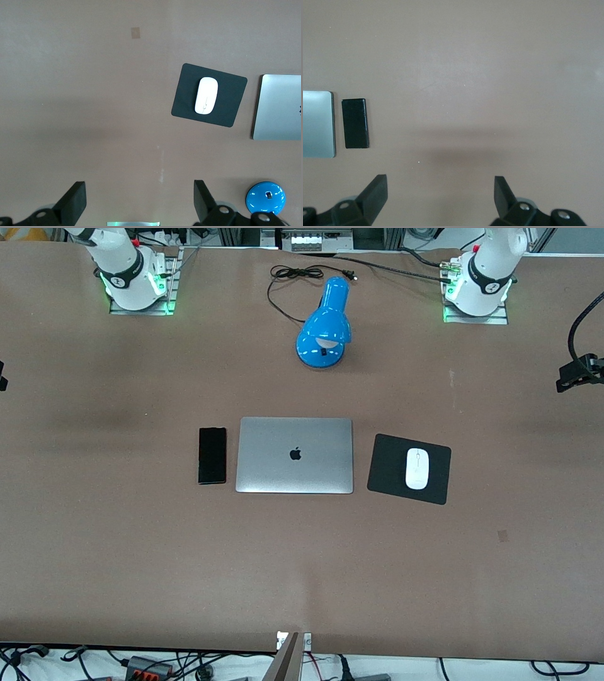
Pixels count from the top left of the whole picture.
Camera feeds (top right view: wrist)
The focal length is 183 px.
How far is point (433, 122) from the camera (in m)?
0.570
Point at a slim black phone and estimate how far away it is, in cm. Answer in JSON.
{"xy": [355, 123], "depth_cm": 56.6}
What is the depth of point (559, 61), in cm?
55.0
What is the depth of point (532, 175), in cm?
58.3
